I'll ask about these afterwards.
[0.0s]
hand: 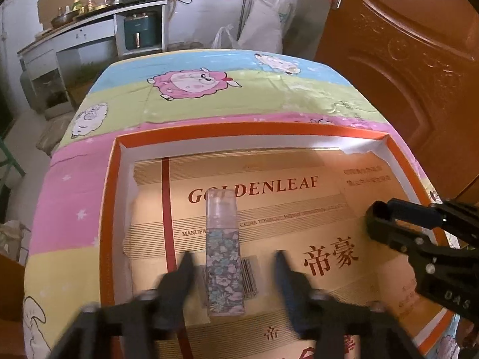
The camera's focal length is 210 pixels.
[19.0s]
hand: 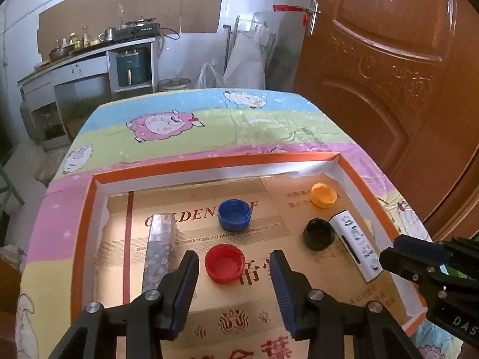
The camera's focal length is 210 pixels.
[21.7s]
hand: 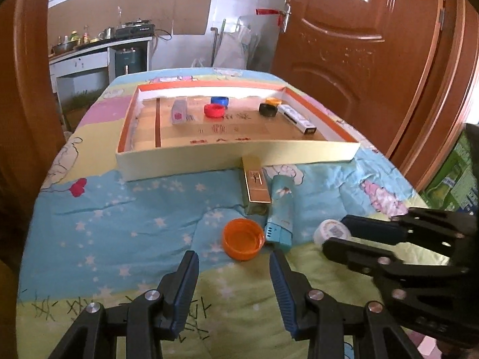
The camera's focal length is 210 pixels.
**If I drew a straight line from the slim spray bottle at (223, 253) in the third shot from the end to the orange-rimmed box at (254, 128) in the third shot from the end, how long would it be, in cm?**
It comes to 10.8 cm.

